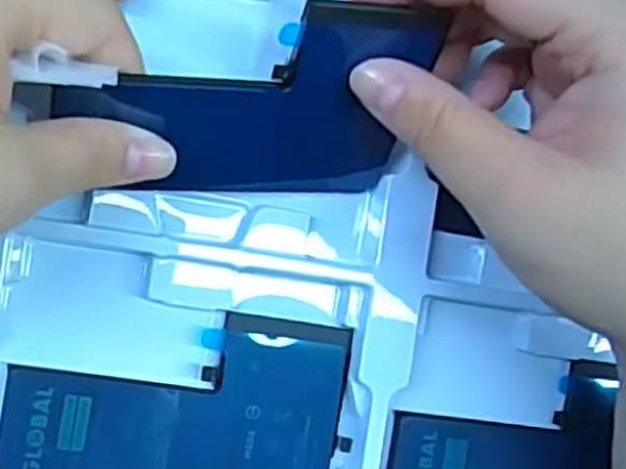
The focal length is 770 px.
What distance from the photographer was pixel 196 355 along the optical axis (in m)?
0.246

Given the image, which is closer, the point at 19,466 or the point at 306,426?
the point at 19,466

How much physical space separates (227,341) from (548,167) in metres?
0.110

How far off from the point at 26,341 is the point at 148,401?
0.141 feet

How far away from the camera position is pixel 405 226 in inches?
10.39

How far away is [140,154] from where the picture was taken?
21.0 centimetres

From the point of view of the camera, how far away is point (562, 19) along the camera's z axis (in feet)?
0.662

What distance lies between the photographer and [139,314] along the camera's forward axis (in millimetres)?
243

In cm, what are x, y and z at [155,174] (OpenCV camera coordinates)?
(-4.6, -1.7, 21.7)

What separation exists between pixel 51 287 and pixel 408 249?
118 millimetres

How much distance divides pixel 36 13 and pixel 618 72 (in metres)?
0.137

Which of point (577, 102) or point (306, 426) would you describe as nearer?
point (577, 102)

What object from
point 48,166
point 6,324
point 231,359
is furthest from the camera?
point 231,359

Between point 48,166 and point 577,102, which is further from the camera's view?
point 577,102

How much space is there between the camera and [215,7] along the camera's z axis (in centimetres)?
25.1

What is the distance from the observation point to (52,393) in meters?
0.227

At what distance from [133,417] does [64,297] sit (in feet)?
0.144

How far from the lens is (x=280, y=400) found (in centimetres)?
25.4

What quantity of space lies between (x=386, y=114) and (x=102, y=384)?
11.8 cm

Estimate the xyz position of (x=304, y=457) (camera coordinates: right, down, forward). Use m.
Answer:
(-0.003, 0.075, 0.255)

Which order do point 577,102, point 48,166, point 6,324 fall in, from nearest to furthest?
point 48,166 → point 577,102 → point 6,324

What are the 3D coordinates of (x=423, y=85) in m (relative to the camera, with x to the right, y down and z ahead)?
(0.029, -0.040, 0.221)

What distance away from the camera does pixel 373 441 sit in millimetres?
257
